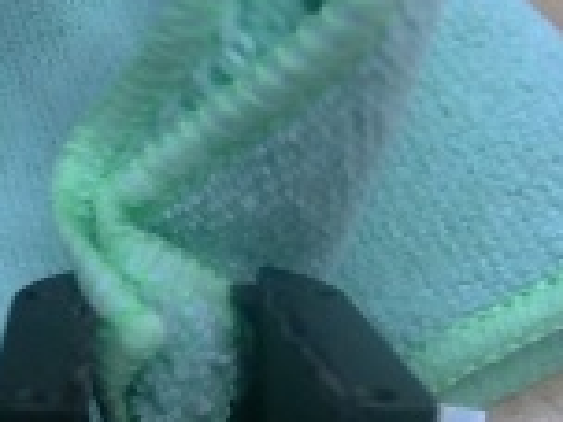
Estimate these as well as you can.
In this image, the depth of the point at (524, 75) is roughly 13 cm.
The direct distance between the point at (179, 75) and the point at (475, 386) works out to 6 cm.
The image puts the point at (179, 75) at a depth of 9 cm.
